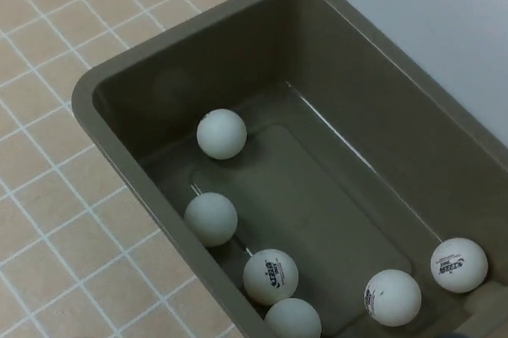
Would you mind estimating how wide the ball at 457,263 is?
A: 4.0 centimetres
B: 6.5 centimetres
A
